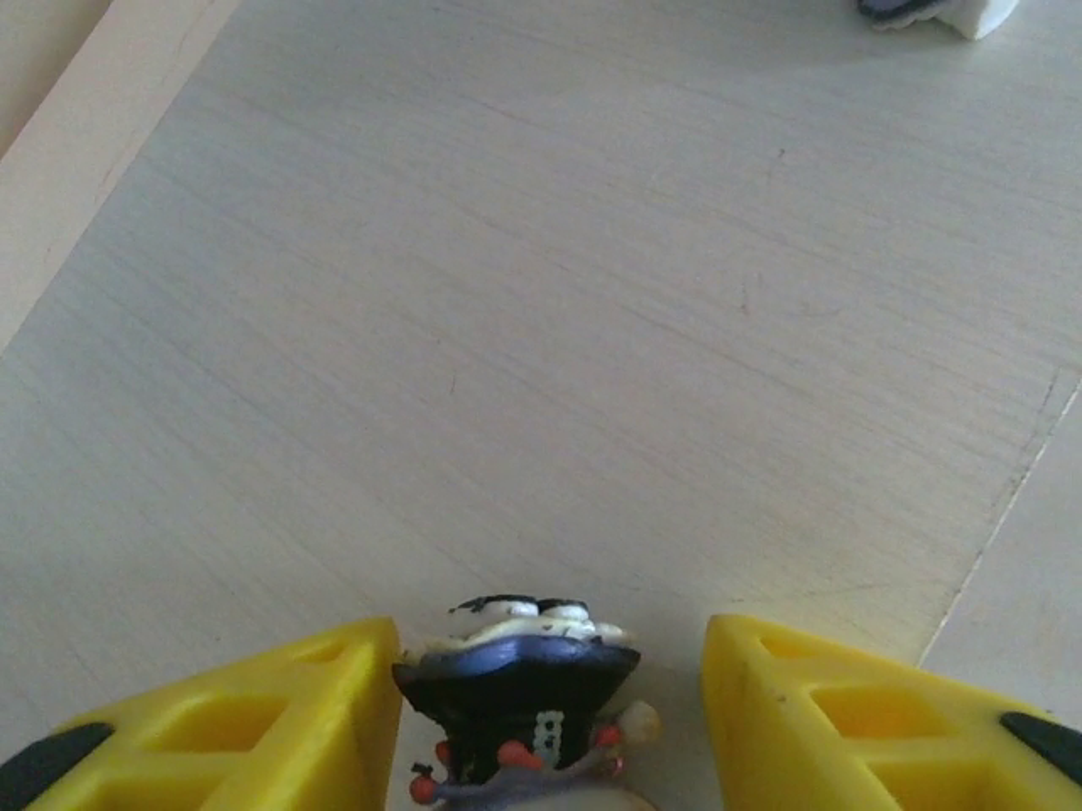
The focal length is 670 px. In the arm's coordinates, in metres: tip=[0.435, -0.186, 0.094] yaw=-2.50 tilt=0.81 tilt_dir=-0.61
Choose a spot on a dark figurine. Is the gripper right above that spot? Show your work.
Dark figurine: at (516, 691)
Where the gripper would land: (552, 651)
Gap right in the picture ≈ -0.001 m
Gap up in the picture ≈ -0.004 m
Picture right, in the arm's axes = (cos(yaw), sin(yaw)) = (cos(-2.50), sin(-2.50)) = (-0.801, -0.598)
Picture up, in the arm's axes = (-sin(yaw), cos(yaw)) = (0.598, -0.801)
Move = gap right × picture right + gap up × picture up = -0.001 × (-0.801, -0.598) + (-0.004) × (0.598, -0.801) = (-0.002, 0.004) m
Target = tip + move = (0.435, -0.186) + (-0.002, 0.004) = (0.433, -0.182) m
Length of the move = √((-0.002)² + 0.004²) = 0.004 m
Lined up (within 0.02 m)? 0.004 < 0.02, so yes
